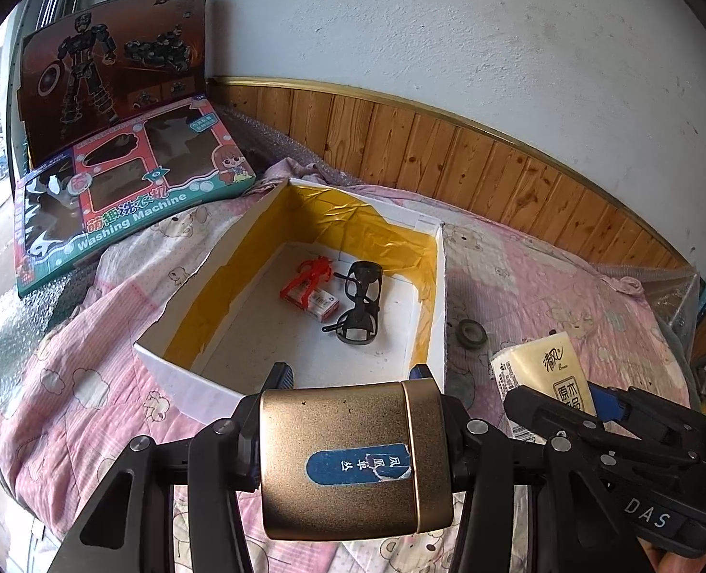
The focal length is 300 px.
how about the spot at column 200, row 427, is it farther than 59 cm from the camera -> No
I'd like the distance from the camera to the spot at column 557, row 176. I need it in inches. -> 21.3 in
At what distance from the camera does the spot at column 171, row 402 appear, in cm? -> 25.0 cm
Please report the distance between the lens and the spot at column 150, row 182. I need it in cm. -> 39.9 cm
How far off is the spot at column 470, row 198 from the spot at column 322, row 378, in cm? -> 55.2 cm
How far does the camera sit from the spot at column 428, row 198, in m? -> 0.659 m
